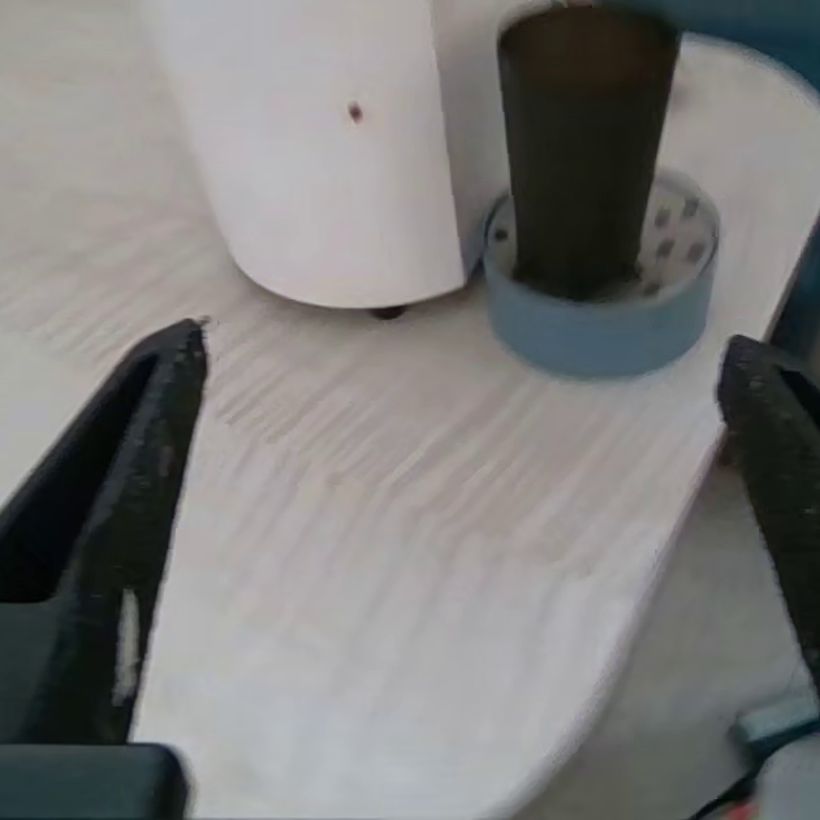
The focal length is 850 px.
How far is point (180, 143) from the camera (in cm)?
71.8
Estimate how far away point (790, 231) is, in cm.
51.1
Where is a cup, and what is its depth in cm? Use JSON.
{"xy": [588, 55], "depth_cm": 39.0}
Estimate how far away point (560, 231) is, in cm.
41.3
